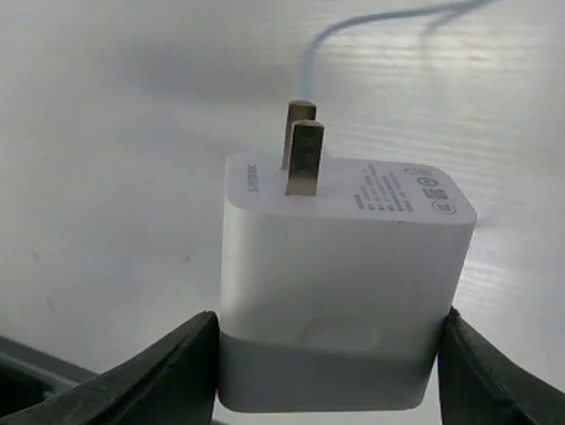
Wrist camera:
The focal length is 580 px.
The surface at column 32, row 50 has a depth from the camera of 44.6 centimeters.
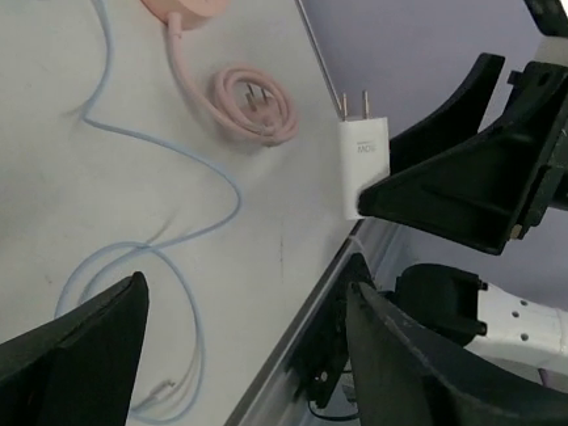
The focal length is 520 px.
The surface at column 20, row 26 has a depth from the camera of 31.4 centimeters.
